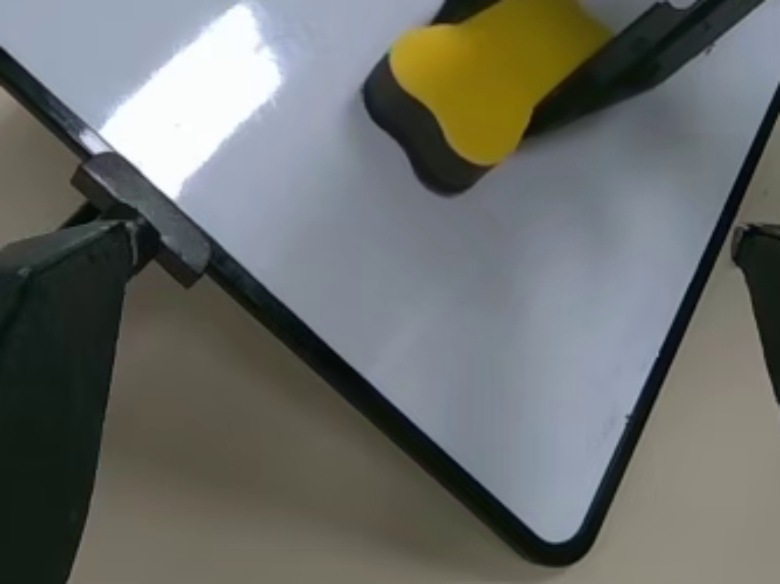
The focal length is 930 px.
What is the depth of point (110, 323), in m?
0.10
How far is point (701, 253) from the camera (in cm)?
25.5
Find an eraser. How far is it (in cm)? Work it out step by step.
Position in the image: (489, 68)
Endpoints: (448, 24), (529, 124)
Apparent size = √((529 − 448)² + (124 − 24)²) = 129 px
Real size ≈ 3.1 cm
Distance = focal length × real size / apparent size = 930 × 3.1 / 129 = 22.3 cm
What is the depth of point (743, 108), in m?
0.28
